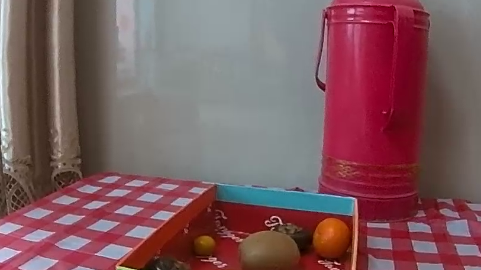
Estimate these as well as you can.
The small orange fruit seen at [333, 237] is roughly 4 cm across.
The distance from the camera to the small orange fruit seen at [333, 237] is 44 cm.
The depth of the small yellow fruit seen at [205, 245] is 45 cm.
